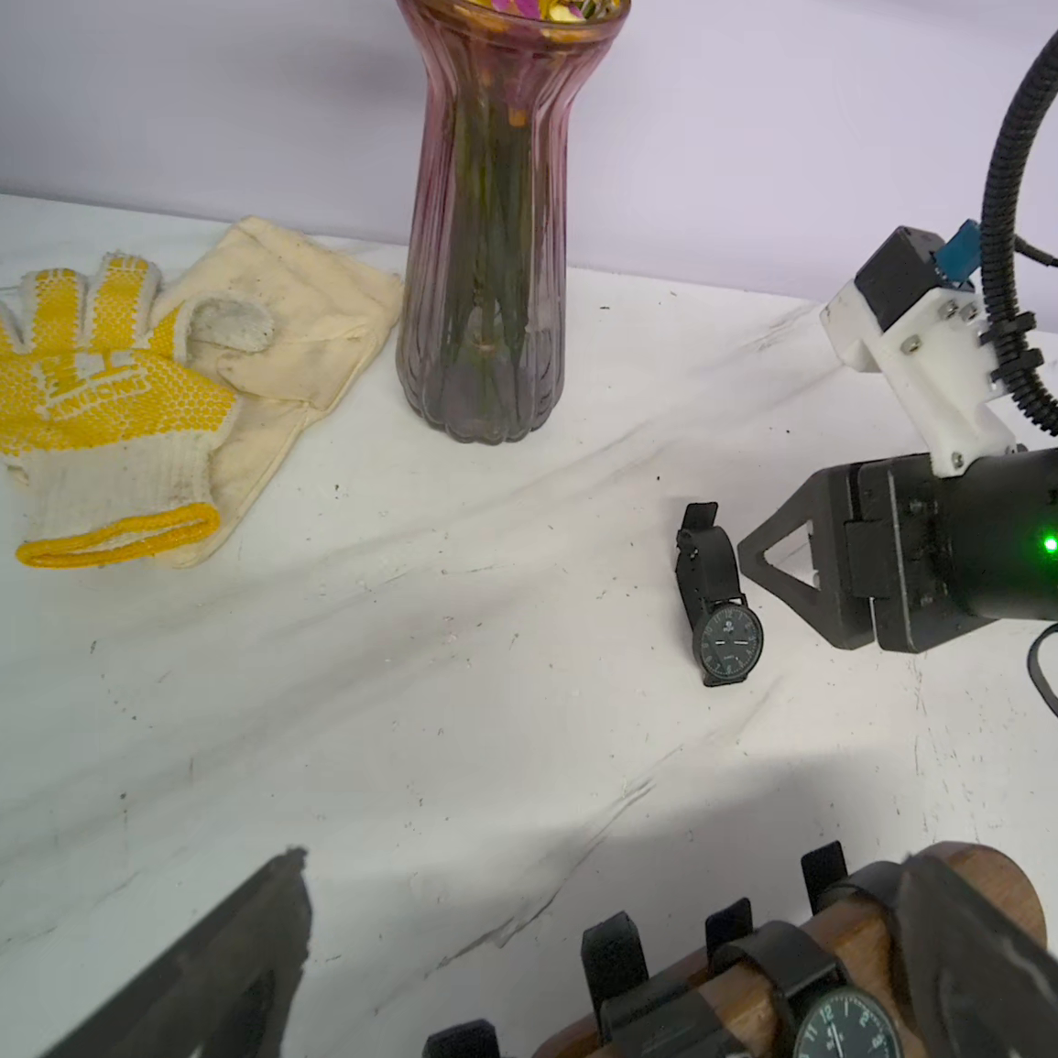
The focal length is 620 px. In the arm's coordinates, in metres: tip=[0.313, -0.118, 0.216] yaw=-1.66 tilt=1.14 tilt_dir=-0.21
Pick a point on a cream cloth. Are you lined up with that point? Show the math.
Cream cloth: pixel (310, 325)
Where the gripper would land, going straight down: (497, 987)
Error right in the image ≈ -0.156 m
Error up in the image ≈ 0.326 m
Image right, in the arm's axes = (cos(yaw), sin(yaw)) = (cos(-1.66), sin(-1.66)) = (-0.089, -0.996)
Image up, in the arm's axes = (-sin(yaw), cos(yaw)) = (0.996, -0.089)
Move = error right × image right + error up × image up = -0.156 × (-0.089, -0.996) + 0.326 × (0.996, -0.089) = (0.339, 0.126) m
Target = tip + move = (0.313, -0.118) + (0.339, 0.126) = (0.652, 0.008) m
Distance to move = √(0.339² + 0.126²) = 0.362 m
Lined up (within 0.02 m)? 0.362 ≥ 0.02, so no
